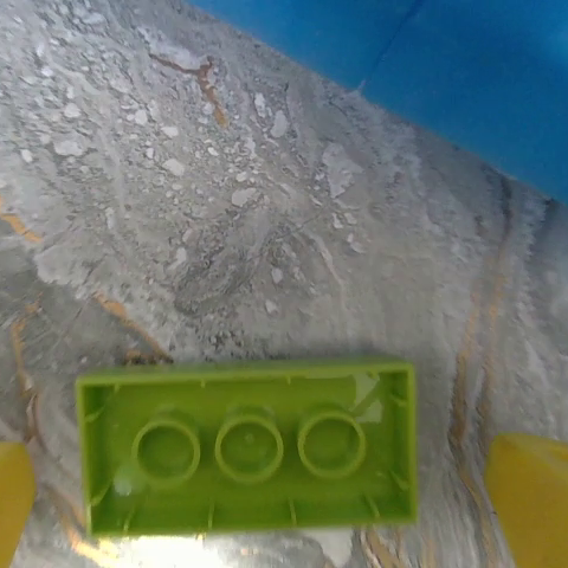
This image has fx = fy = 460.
Find the gripper displacement, left-right and up-down in the camera view, that aligns it with the upturned lime lego at (245, 444). Answer in cm. Digits only. Positive means right and up. [-0.3, +0.4]
alignment move for the blue tray at (489, 71), in cm? Digits only. Use signs: + is right and up. [+2.7, +7.2]
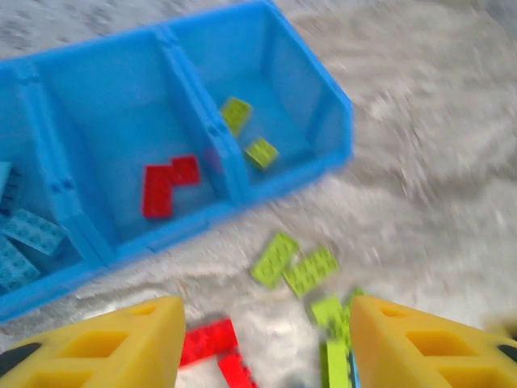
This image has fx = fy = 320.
Find the gripper displacement, left-right and up-down in the camera view, that aligns it with the tray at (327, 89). Answer in cm. Digits only. Use signs: + is right and up. [+7.1, +2.3]
